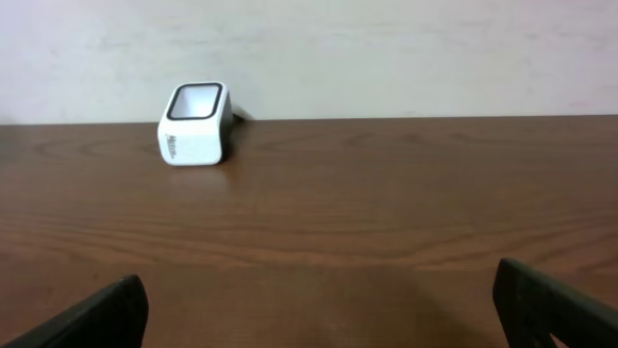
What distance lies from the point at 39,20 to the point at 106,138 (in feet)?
0.718

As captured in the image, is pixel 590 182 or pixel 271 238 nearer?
pixel 271 238

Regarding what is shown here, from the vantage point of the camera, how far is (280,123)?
1.972ft

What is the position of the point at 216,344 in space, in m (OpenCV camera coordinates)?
(-0.070, 0.128, 0.259)

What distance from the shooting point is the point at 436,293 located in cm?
28.8

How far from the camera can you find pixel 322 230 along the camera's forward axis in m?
0.362

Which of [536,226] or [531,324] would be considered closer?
[531,324]

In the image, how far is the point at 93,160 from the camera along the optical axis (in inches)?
20.65

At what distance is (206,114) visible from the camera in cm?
48.1

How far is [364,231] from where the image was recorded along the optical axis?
357 mm

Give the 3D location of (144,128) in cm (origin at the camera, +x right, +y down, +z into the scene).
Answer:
(-29.6, -8.2, 61.9)

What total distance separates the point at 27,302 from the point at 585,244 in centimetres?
51.4

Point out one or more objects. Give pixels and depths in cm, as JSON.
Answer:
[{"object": "scanner", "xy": [195, 125], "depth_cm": 46.3}]

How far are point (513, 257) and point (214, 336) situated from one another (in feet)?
0.887

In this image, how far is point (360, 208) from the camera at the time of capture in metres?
0.390

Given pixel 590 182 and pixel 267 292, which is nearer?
pixel 267 292

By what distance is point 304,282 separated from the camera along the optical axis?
30.5 centimetres

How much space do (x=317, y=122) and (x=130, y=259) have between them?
14.29 inches
